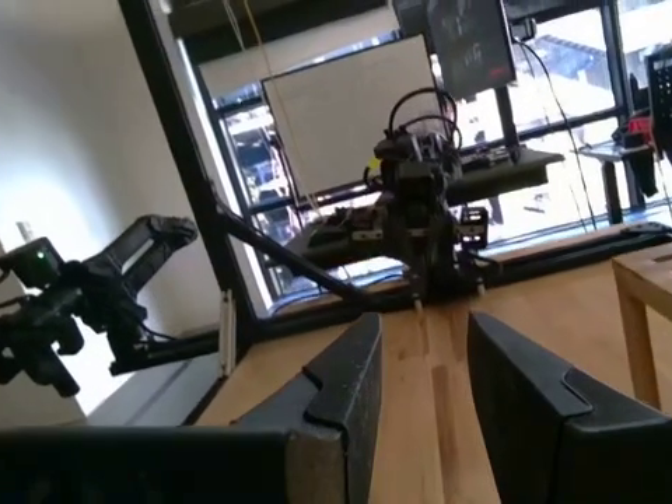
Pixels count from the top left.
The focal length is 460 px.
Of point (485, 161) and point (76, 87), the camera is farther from point (76, 87).
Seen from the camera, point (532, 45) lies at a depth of 367 centimetres.
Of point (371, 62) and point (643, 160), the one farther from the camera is point (371, 62).
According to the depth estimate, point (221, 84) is 387 centimetres from the camera.
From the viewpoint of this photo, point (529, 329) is 57 centimetres away.
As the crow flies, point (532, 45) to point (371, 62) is 145 centimetres.
